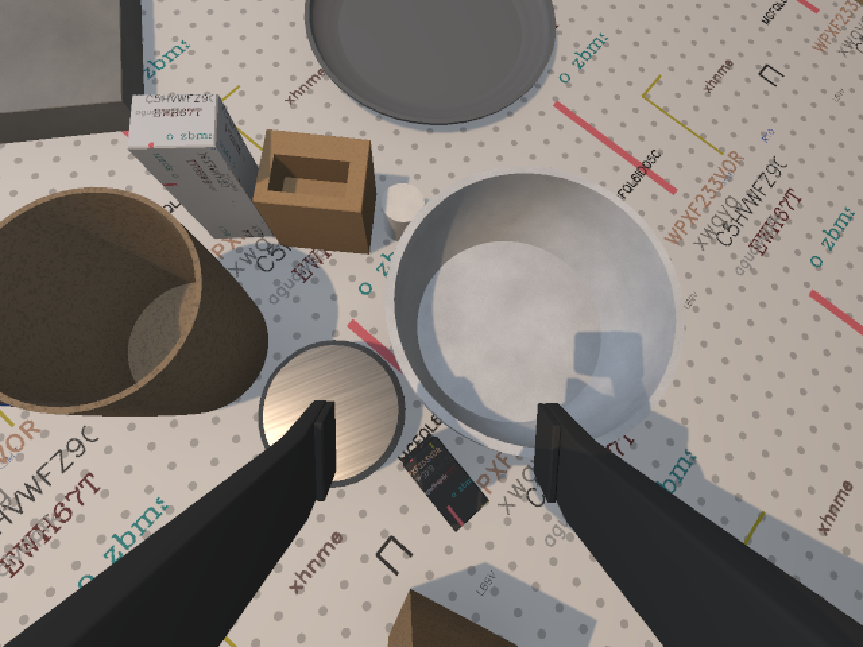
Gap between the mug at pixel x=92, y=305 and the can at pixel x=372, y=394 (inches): 0.6
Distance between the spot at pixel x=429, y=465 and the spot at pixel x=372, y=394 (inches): 2.7
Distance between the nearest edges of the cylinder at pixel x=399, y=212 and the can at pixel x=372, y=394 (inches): 3.3
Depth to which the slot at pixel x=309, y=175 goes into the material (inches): 1.0
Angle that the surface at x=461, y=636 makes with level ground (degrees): 90
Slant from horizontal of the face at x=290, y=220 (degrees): 90
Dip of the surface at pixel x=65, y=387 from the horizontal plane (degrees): 88
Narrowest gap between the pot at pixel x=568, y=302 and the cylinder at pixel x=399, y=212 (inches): 0.5
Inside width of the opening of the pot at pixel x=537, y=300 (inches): 6.1
